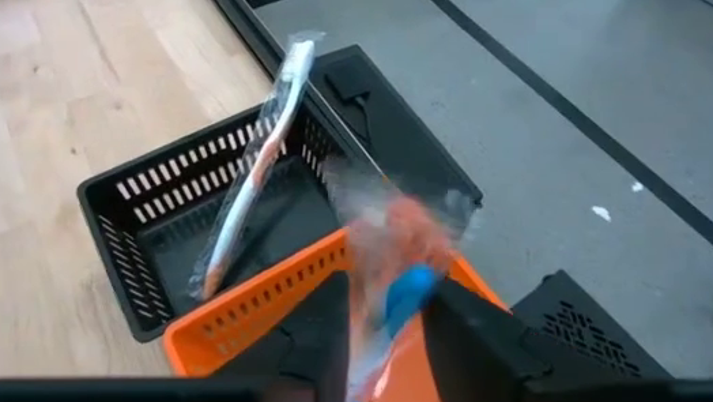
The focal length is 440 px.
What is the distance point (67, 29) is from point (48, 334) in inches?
11.93

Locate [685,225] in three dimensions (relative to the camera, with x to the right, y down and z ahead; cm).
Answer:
(96.7, 7.3, 132.5)

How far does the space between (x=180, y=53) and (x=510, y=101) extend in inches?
54.68

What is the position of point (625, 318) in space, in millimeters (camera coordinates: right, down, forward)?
(696, 304, 1155)

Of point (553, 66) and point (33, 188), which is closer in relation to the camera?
point (33, 188)

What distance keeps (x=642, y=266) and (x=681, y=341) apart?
0.685 feet

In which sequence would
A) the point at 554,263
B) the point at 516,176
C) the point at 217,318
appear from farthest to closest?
the point at 516,176, the point at 554,263, the point at 217,318

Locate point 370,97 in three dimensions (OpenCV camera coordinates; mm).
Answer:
(27, -203, 877)

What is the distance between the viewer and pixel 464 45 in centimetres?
174.2

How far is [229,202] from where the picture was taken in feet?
0.902

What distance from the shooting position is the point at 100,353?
0.255 meters

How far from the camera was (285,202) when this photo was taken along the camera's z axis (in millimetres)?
318

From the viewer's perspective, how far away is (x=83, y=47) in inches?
15.80

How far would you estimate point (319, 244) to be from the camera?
0.781 ft

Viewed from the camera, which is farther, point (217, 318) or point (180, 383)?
point (217, 318)

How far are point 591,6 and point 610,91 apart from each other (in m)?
0.527

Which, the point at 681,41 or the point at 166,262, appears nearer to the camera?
the point at 166,262

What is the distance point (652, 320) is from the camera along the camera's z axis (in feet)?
3.790

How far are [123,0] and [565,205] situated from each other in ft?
4.155

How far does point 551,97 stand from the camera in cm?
160.2

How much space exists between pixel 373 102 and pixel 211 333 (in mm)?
700

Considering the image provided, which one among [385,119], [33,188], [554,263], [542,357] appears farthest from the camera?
[554,263]

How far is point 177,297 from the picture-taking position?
272mm
